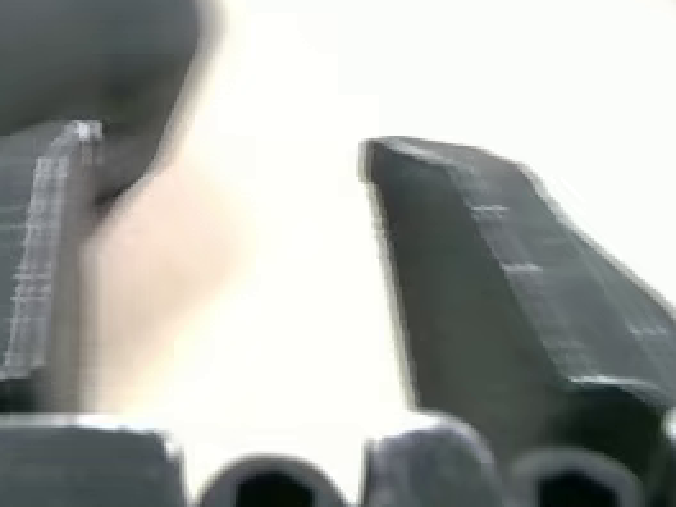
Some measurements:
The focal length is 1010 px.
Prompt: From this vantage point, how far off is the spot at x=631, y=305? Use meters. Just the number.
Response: 0.078

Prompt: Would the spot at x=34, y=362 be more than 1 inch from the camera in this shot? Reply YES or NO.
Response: YES

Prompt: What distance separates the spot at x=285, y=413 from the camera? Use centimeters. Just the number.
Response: 19.9

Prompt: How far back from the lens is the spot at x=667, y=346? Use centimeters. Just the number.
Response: 7.5

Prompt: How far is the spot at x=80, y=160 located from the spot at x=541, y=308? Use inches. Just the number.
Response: 1.9

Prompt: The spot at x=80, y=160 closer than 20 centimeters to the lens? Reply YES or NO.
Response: YES

